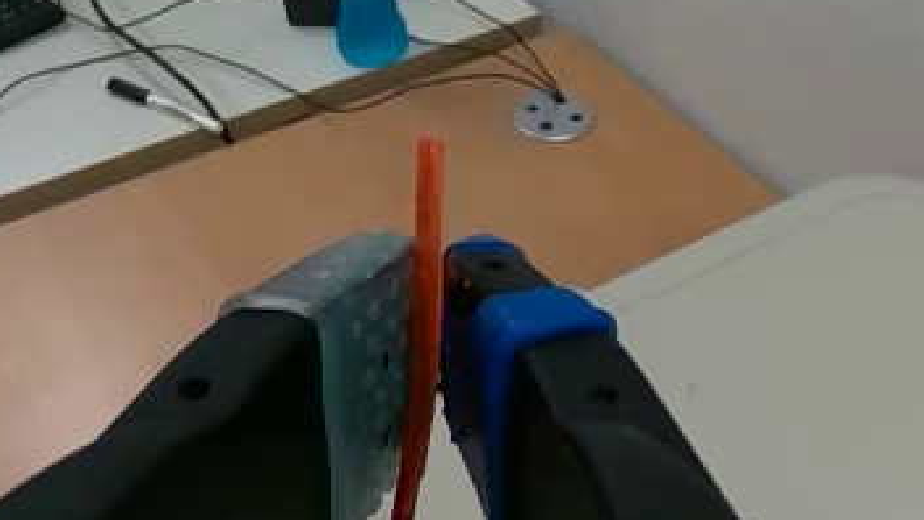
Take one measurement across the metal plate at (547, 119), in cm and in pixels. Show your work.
True size ≈ 7.2 cm
Edges: (515, 112), (593, 122)
Size in pixels = √((593 - 515)² + (122 - 112)²) = 79 px
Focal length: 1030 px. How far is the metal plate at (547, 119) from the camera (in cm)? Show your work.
Distance = focal length · true size / size in pixels = 1030 · 7.2 / 79 = 93.9 cm
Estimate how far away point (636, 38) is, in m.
0.954
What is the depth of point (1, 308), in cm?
76.4
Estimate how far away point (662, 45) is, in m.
0.925
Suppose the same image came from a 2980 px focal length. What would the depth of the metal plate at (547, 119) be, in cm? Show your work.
Distance = focal length · true size / size in pixels = 2980 · 7.2 / 79 = 271.6 cm
